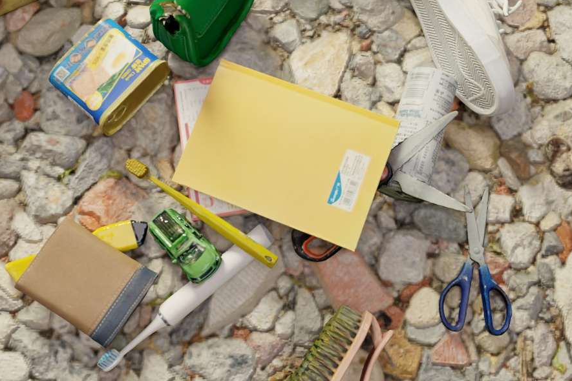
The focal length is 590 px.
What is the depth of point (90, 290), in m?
0.591
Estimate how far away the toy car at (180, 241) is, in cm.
62.4
